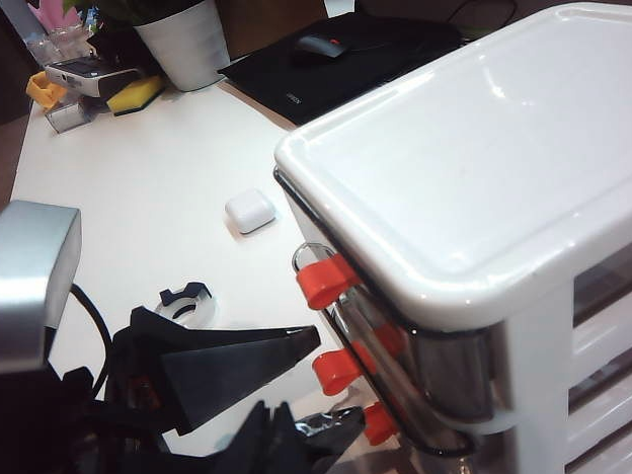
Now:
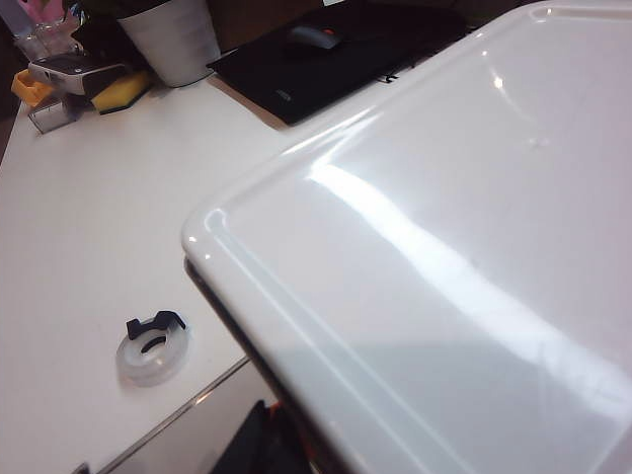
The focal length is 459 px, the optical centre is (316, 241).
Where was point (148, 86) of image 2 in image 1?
[160, 90]
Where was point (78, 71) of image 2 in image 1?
[94, 74]
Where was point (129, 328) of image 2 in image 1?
[162, 297]
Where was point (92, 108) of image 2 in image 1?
[107, 110]
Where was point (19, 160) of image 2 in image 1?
[38, 157]
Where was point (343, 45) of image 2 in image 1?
[348, 54]
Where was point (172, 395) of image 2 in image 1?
hidden
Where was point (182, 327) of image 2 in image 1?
[209, 296]
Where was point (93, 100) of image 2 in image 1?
[109, 102]
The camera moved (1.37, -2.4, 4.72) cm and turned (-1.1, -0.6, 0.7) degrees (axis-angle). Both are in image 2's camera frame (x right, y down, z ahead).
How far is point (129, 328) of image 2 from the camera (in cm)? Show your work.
Match in image 1: (162, 297)
Lens distortion: small
Without the rotation = (162, 297) rotated by (1.1, 0.6, -0.7) degrees = (168, 290)
Parallax in x = 168 − 129 = 39 px
Pixels from centre = 168 − 316 = -148 px
Depth = (focal length × move right − pixels from centre × move ahead) / parallax = (459 × 1.37 − (-148) × 4.72) / 39 = (628.83 − (-698.56)) / 39 = 1327.39 / 39 = 34.0 cm
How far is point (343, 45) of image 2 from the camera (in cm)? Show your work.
Match in image 1: (348, 54)
Lens distortion: small
Without the rotation = (348, 54) rotated by (1.1, 0.6, -0.7) degrees = (351, 43)
Parallax in x = 351 − 343 = 8 px, too small to triangulate
Estimated depth ≈ 65.6 cm
